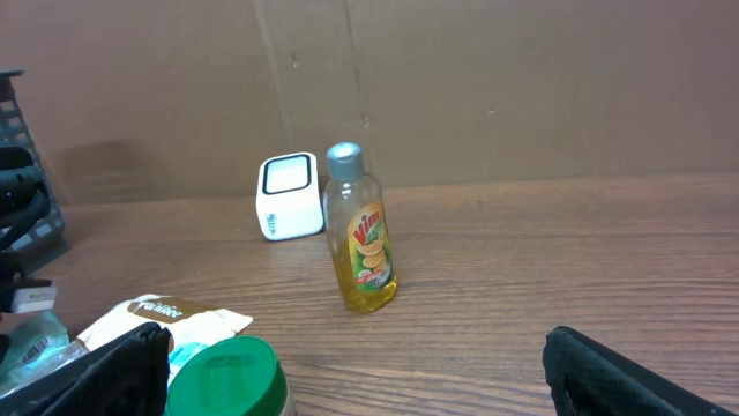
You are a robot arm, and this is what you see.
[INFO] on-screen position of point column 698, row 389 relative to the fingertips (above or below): Below
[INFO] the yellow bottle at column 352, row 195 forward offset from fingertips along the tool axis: 23 centimeters
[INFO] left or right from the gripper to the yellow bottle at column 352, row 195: Left
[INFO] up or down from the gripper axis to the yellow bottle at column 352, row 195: Down
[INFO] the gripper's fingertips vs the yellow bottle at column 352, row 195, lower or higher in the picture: Lower
